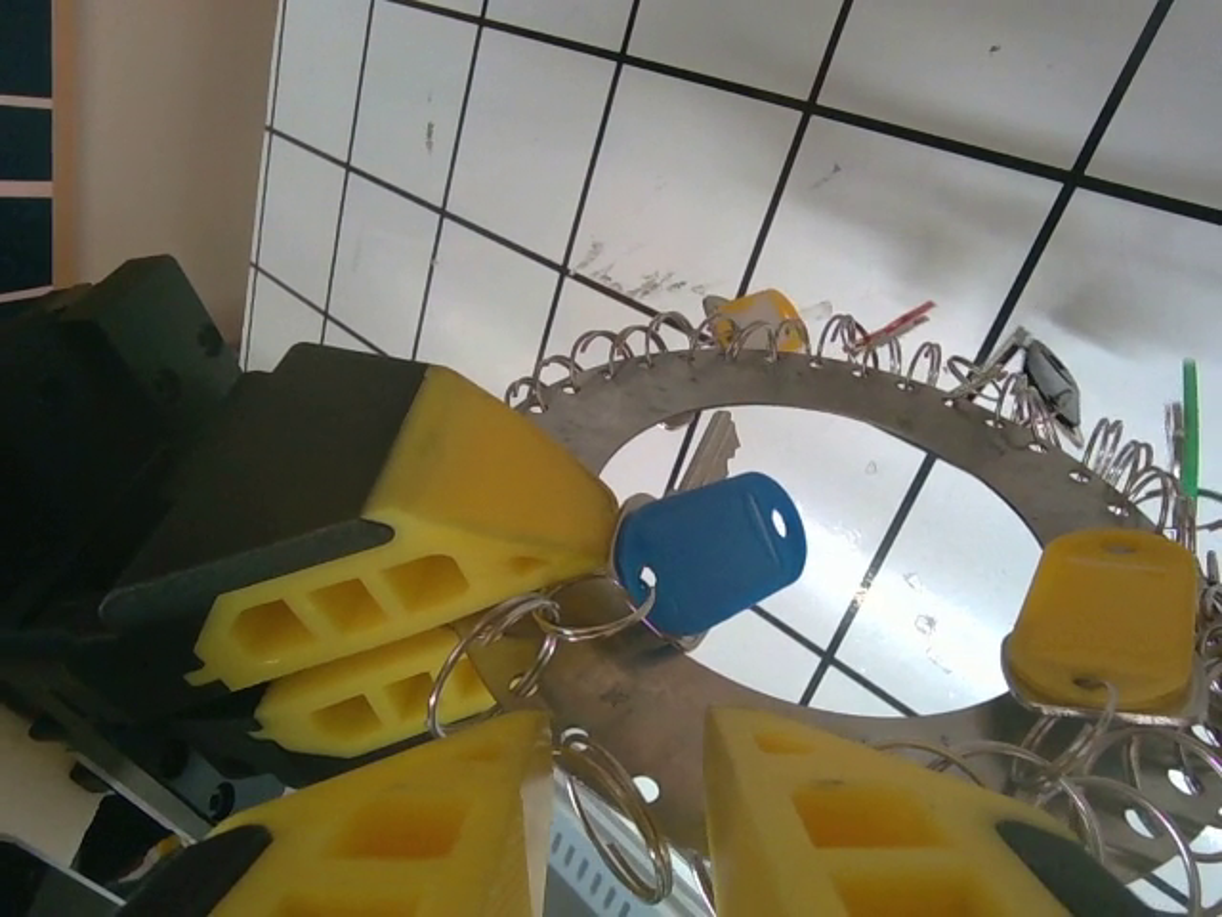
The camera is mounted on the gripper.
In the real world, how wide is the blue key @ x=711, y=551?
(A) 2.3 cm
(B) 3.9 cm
A
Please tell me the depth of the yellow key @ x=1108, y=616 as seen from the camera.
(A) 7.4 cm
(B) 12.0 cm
B
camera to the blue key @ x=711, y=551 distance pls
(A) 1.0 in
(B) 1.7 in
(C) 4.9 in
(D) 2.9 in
C
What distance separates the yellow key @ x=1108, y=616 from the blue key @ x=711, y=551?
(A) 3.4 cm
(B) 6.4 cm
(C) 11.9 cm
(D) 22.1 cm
B
